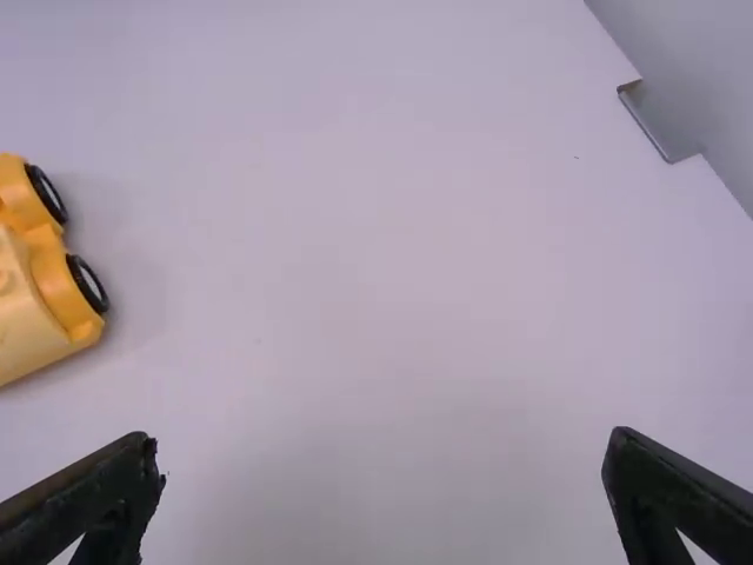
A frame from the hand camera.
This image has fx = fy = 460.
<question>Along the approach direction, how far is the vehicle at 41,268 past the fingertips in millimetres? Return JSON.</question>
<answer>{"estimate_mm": 87}</answer>
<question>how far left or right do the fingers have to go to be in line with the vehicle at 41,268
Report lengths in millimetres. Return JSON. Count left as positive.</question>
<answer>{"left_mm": 128}</answer>
